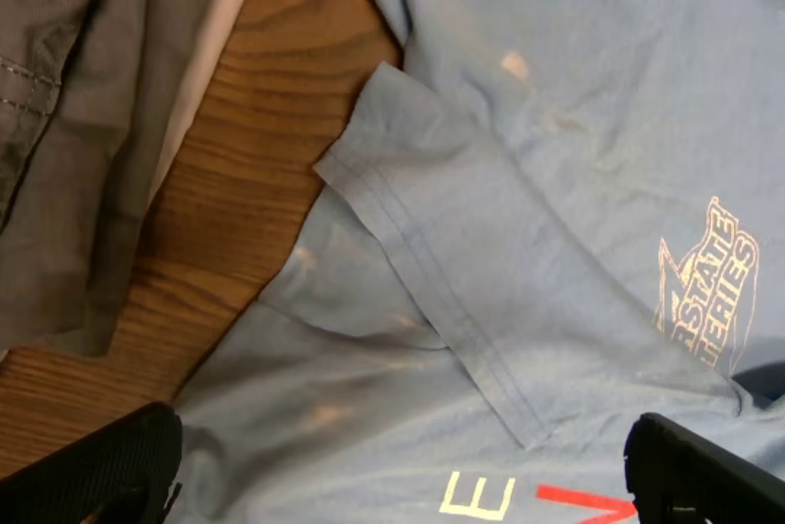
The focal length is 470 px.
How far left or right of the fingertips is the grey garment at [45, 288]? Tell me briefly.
Maybe 10.0 centimetres left.

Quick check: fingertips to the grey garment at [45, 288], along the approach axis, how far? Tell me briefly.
About 4.3 centimetres, forward only.

